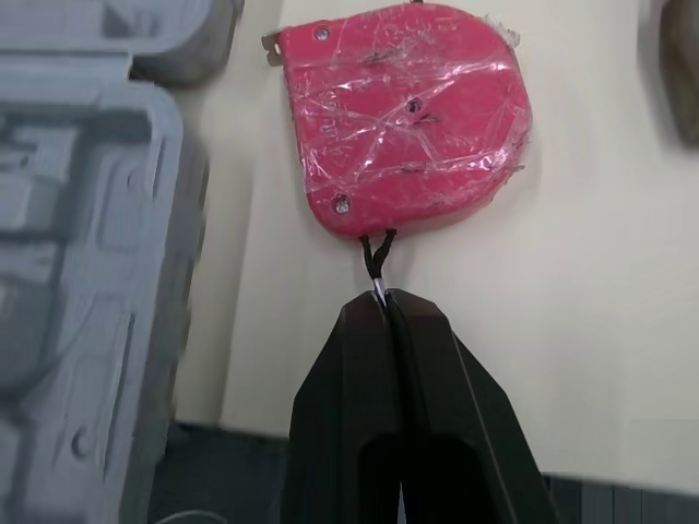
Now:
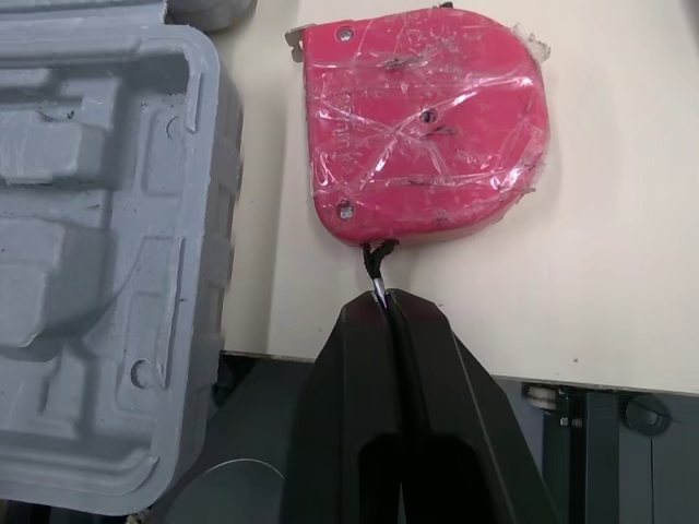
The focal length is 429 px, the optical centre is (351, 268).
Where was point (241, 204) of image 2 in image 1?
[201, 265]
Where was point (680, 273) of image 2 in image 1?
[635, 362]
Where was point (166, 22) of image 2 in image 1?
[131, 77]
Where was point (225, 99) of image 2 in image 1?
[188, 162]
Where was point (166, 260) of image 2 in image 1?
[117, 321]
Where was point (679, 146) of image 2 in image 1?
[637, 235]
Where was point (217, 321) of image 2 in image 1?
[168, 391]
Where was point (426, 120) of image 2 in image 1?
moved
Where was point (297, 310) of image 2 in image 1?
[253, 380]
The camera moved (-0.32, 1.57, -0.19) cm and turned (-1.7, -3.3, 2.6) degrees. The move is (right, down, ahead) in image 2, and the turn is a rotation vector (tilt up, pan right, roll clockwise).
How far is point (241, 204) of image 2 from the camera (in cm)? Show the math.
Match in image 1: (201, 265)
Lens distortion: small
Corrected for the turn = (201, 265) rotated by (1.7, 3.3, -2.6) degrees = (228, 259)
Parallax in y = 259 − 204 = 55 px
Pixels from centre = 259 − 268 = -9 px
Depth = (focal length × move down − pixels from centre × move ahead) / parallax = (429 × 1.57 − (-9) × (-0.19)) / 55 = (673.53 − 1.71) / 55 = 671.82 / 55 = 12.2 cm
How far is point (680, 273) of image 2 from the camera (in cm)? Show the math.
Match in image 1: (635, 362)
Lens distortion: small
Corrected for the turn = (635, 362) rotated by (1.7, 3.3, -2.6) degrees = (674, 338)
Parallax in y = 338 − 273 = 65 px
Pixels from centre = 338 − 268 = 70 px
Depth = (focal length × move down − pixels from centre × move ahead) / parallax = (429 × 1.57 − 70 × (-0.19)) / 65 = (673.53 − (-13.3)) / 65 = 686.83 / 65 = 10.6 cm
